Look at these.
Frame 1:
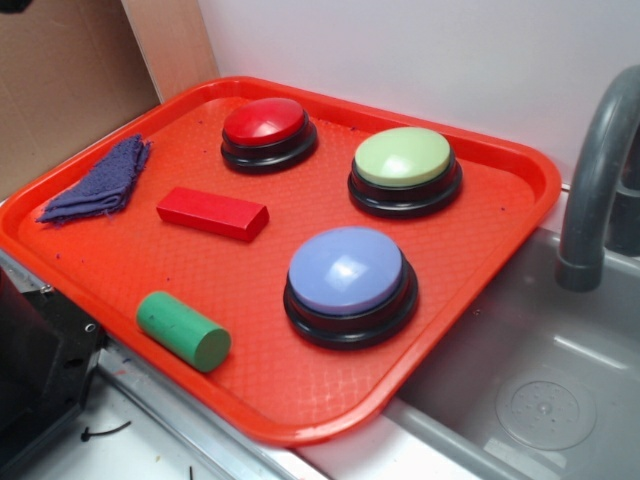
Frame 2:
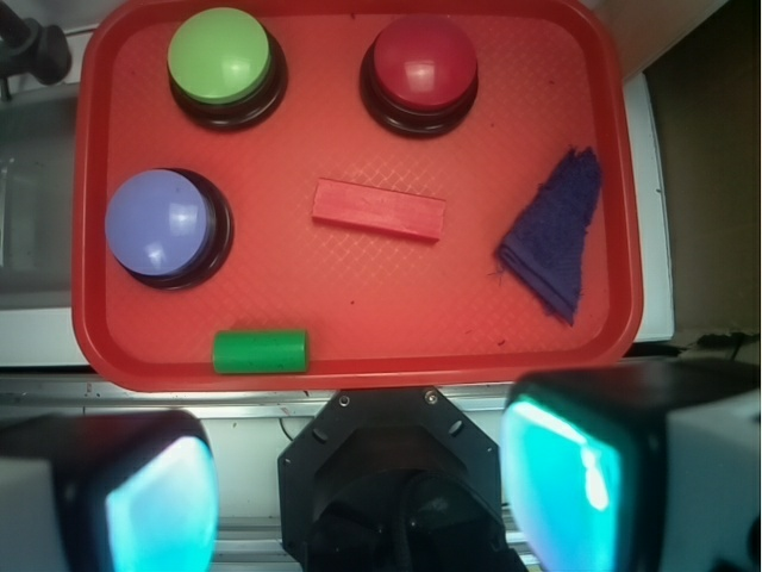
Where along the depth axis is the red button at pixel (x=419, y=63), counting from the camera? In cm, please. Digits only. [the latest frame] 25.8
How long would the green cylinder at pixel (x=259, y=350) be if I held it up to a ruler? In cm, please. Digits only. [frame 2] 6.3
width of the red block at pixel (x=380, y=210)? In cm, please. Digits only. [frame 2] 2.9
